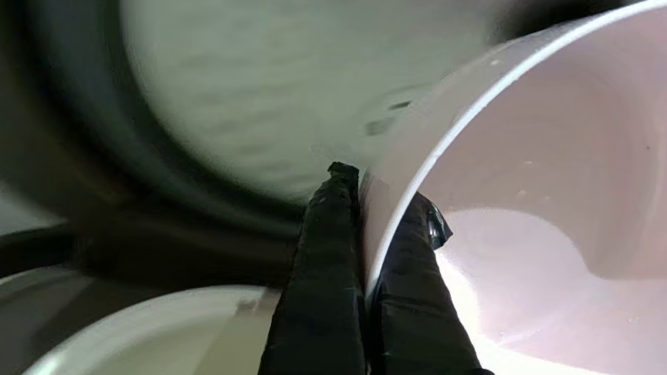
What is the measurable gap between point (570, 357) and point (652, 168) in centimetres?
6.7

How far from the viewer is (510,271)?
0.571 feet

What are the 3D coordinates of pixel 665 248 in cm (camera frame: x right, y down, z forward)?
(10.6, 2.0, 16.4)

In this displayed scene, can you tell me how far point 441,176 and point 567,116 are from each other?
0.040 m

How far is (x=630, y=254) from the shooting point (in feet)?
0.556

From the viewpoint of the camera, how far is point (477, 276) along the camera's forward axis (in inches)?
6.88

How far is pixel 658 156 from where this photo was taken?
15.8 cm

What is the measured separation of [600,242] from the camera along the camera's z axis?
173 mm

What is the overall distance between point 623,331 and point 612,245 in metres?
0.029

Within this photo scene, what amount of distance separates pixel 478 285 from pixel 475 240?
0.055ft

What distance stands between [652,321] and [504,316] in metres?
0.045

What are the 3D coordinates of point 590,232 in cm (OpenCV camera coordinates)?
(8.7, 1.5, 17.2)

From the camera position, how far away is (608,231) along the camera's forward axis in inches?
6.73

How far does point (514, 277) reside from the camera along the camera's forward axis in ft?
0.573

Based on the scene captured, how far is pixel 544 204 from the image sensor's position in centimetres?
16.8

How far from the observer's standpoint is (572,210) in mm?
170

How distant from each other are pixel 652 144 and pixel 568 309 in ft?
0.197

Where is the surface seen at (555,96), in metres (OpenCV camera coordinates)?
(0.063, -0.026, 0.149)
